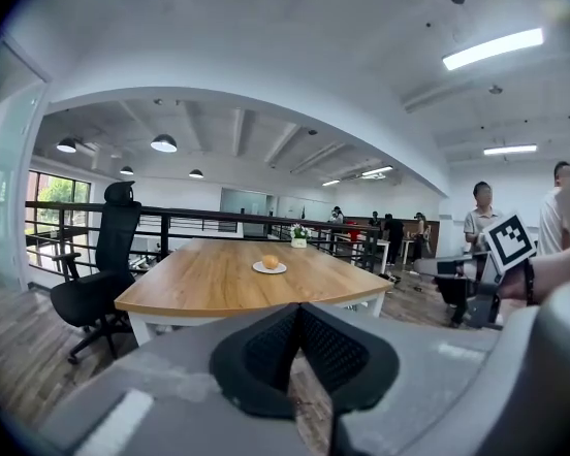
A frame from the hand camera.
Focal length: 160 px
Can you tell how far the point at column 189, row 175 is from the camera?
A) 2.25 m
B) 4.81 m
B

I need the actual distance from the point at column 189, row 175 to the point at column 361, row 186, not the on-screen one.
A) 2.73 m
B) 6.20 m
C) 1.81 m
D) 4.11 m
B

Relative to the camera, is the point at column 357, row 200 farther off than the point at column 322, row 149?
A) Yes
B) No
A

What distance separates the point at column 404, row 103 from the camera?
A) 1.04 m
B) 1.95 m
B

Which one is farther, camera-wise: the point at column 361, row 186 or the point at column 373, row 154?
A) the point at column 361, row 186
B) the point at column 373, row 154
A

Give the depth of the point at column 272, row 243 relative to the camera.
A) 1.29 m
B) 0.88 m
C) 1.89 m
D) 2.78 m
A

